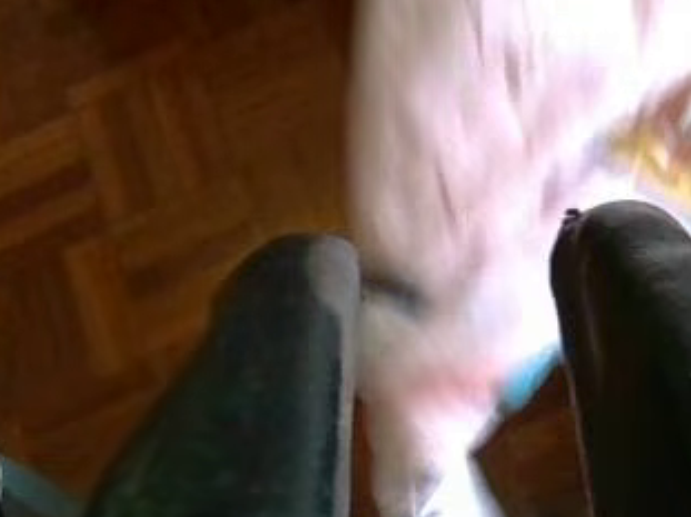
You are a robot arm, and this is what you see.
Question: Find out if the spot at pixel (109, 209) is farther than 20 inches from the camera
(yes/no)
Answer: yes

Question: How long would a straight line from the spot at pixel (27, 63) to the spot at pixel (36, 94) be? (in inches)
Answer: 1.5 inches

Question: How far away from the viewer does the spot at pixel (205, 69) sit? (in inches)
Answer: 35.4 inches

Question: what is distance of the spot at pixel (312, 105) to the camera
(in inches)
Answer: 34.0 inches

